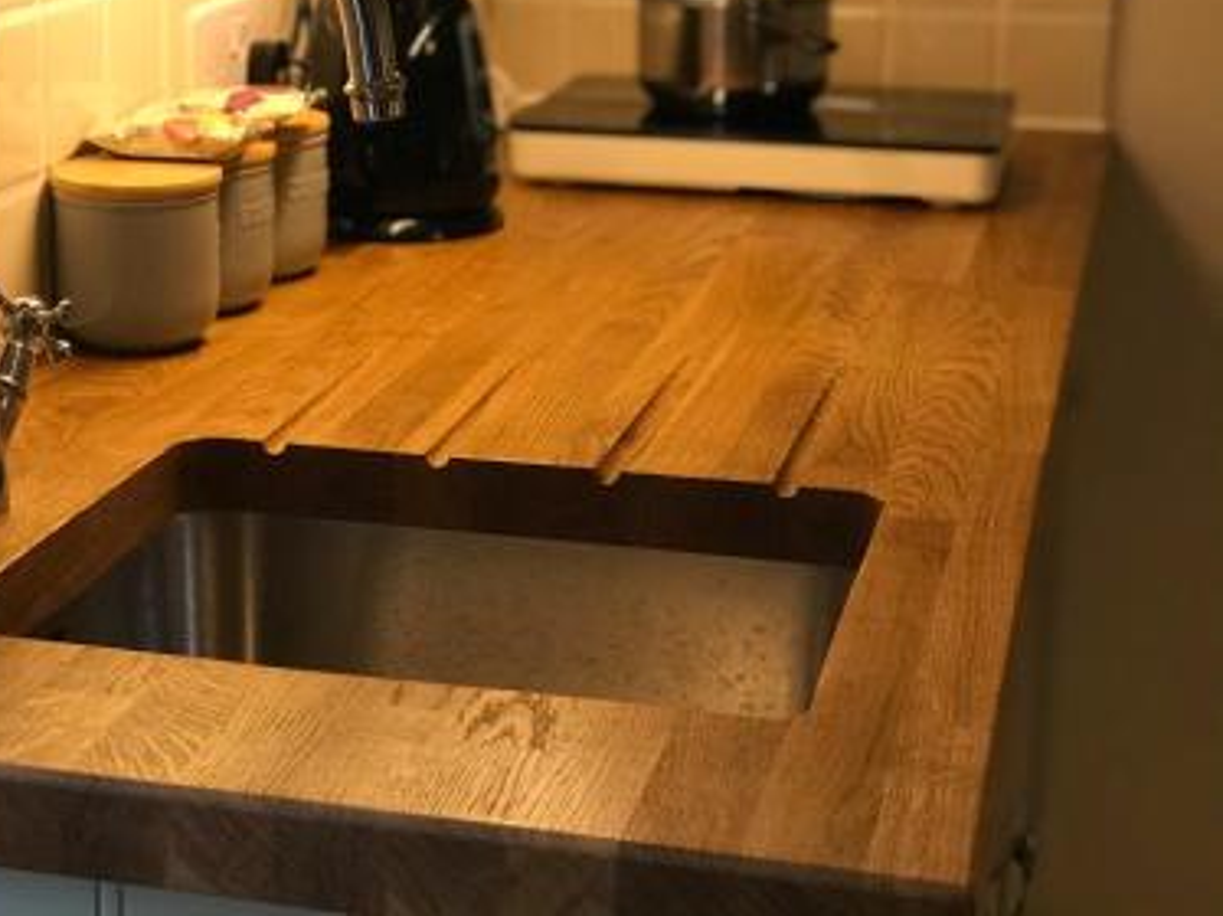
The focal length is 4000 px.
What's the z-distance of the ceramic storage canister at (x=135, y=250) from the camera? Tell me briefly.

2.62 m.

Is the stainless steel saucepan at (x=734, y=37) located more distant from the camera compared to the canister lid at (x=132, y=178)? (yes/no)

Yes.

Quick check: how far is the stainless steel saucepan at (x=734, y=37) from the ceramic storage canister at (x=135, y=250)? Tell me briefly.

About 0.79 m, straight-line.

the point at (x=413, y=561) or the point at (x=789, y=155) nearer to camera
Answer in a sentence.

The point at (x=413, y=561) is nearer the lens.

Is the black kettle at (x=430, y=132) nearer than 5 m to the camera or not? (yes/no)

Yes.

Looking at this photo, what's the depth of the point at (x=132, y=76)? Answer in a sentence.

I'd say 2.81 m.

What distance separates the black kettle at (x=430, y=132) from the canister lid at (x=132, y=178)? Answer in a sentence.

It's about 0.42 m.

